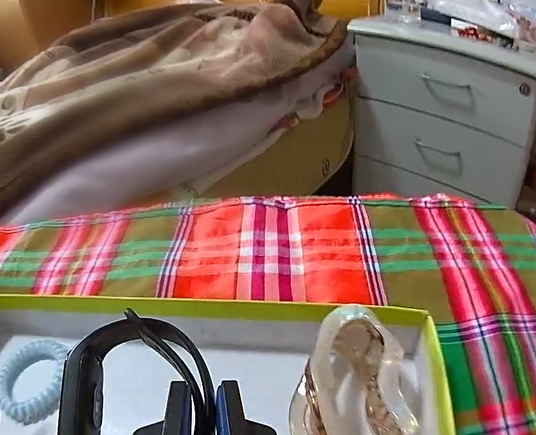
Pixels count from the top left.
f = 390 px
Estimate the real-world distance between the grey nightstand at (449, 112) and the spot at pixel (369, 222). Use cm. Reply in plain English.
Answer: I'd say 55.0 centimeters.
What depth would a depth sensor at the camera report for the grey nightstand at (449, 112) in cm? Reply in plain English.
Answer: 69.6 centimeters.
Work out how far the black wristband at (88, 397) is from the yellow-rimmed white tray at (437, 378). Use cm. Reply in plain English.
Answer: About 14.6 centimeters apart.
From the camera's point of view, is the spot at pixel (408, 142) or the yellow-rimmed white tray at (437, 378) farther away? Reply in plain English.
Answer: The spot at pixel (408, 142) is more distant.
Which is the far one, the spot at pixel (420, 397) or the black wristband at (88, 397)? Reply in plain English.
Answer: The spot at pixel (420, 397) is more distant.
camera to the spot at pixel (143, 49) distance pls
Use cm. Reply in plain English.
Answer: Its depth is about 94.2 centimeters.
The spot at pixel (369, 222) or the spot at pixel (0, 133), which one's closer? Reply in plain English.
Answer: The spot at pixel (369, 222) is nearer the lens.
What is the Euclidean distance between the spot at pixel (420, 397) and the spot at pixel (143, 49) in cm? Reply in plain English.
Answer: Close to 102.3 centimeters.
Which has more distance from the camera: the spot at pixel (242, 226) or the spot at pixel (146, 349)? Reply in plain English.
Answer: That's the spot at pixel (242, 226).
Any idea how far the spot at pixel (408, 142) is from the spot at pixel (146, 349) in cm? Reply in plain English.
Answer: Just about 72.8 centimeters.
